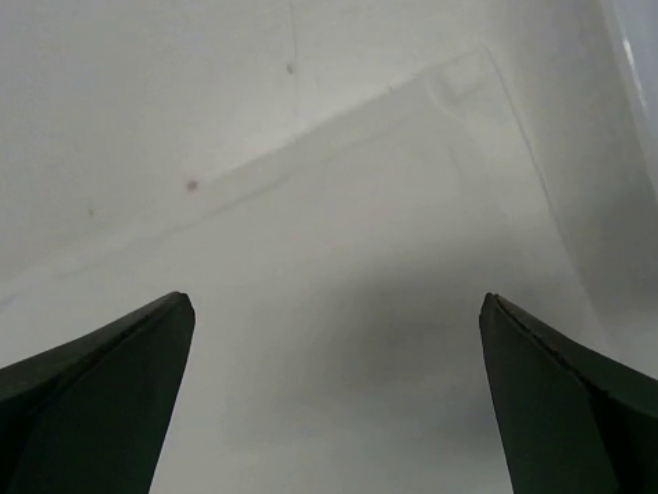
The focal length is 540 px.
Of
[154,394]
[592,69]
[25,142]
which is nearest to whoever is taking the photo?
[154,394]

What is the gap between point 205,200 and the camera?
263mm

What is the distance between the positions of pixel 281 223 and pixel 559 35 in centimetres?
15.1

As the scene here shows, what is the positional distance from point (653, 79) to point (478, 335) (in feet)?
0.439

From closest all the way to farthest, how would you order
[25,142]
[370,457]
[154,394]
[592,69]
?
[154,394] < [592,69] < [370,457] < [25,142]

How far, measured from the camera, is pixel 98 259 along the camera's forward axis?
275 mm

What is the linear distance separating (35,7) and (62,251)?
0.397 feet

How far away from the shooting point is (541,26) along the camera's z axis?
0.231 m

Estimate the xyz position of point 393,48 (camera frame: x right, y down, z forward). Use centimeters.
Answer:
(2.9, -9.0, 24.3)

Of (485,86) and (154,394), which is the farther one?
(485,86)

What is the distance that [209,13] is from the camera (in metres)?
0.257

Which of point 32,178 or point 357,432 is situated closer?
point 357,432

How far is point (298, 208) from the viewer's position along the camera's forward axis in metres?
0.256

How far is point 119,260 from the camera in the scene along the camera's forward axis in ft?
0.897

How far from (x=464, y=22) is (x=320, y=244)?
0.392 ft

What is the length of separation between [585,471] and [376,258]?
0.565 feet

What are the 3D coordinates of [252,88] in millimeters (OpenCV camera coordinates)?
(-36, -74, 256)

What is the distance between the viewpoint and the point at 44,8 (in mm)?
272

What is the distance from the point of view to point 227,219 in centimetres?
26.2

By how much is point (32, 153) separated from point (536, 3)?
25.2 centimetres

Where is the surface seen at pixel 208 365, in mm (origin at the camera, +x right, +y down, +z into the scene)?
(-59, 58, 269)

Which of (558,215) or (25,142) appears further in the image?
(25,142)

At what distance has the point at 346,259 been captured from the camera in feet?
0.830
